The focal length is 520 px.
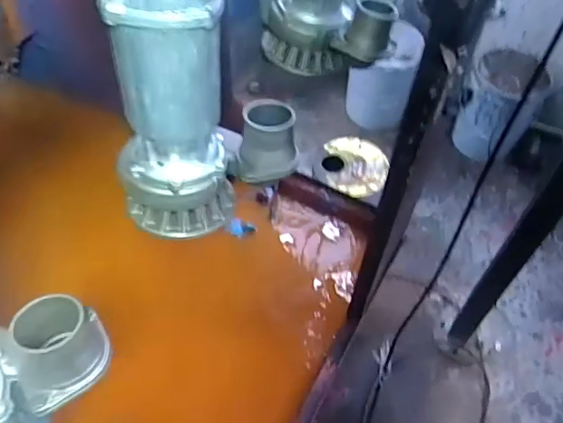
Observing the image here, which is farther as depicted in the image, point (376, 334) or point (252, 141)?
point (376, 334)

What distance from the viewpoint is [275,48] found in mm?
975

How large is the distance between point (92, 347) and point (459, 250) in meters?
1.632

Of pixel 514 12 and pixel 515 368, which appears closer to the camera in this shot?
pixel 515 368

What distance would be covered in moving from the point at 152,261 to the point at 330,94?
125.7 centimetres

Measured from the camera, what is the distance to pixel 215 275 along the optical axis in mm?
1278

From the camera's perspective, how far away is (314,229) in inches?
53.52

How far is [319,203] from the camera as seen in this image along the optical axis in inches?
53.64

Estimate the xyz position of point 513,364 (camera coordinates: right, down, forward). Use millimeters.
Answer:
(759, 500, 1658)

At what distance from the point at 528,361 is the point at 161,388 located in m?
1.167

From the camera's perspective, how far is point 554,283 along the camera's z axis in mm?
1836

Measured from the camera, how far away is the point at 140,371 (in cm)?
122.1

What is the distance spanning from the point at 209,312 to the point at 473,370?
0.886 meters

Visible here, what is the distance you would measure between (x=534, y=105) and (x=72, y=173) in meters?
1.658

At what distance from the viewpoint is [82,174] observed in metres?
1.394

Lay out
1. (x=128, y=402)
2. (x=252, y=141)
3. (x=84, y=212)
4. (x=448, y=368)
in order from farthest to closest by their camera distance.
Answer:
(x=448, y=368)
(x=84, y=212)
(x=128, y=402)
(x=252, y=141)

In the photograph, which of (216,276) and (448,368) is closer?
(216,276)

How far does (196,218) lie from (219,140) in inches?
4.76

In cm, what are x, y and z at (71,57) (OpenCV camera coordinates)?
(-56.7, -41.5, 143.6)

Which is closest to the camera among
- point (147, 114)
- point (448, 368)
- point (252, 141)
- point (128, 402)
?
point (147, 114)

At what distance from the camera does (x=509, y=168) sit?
7.467ft

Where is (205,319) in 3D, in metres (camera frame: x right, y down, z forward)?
(-0.182, 0.260, 1.257)

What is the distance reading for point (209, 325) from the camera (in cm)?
125.3
